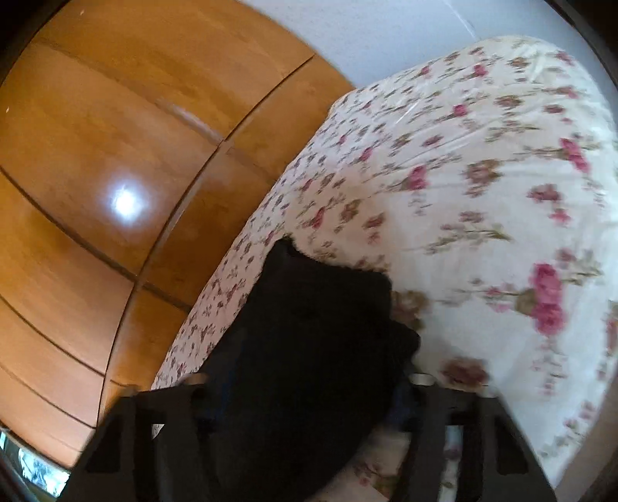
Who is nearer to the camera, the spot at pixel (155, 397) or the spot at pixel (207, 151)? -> The spot at pixel (155, 397)
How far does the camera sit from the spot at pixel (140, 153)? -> Approximately 37 cm
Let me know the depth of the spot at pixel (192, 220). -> Approximately 48 cm
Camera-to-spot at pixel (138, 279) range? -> Approximately 47 cm
